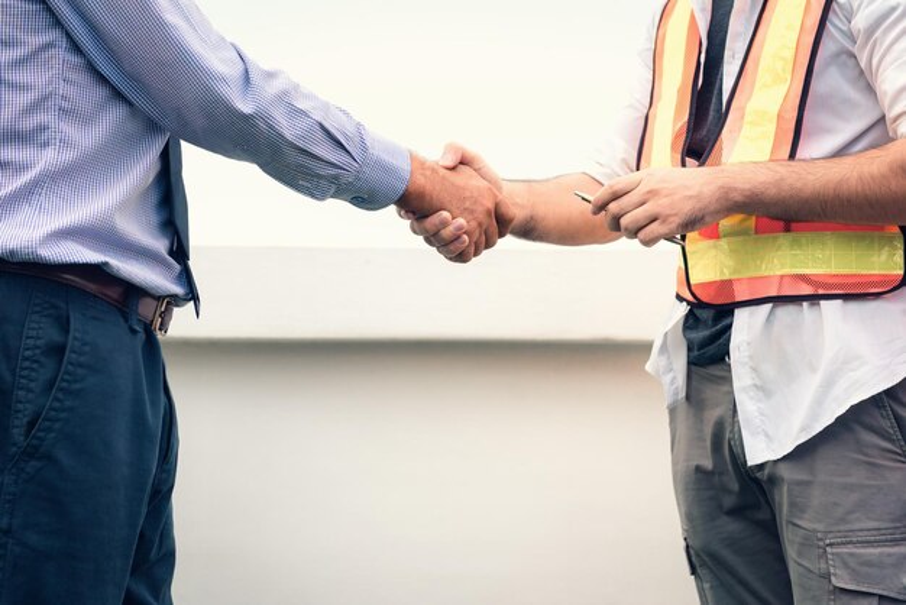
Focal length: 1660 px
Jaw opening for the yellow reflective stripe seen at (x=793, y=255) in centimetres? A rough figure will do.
4 centimeters
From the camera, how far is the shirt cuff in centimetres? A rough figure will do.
210 centimeters
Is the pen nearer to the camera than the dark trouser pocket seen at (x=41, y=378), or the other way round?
the dark trouser pocket
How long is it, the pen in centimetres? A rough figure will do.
15 centimeters
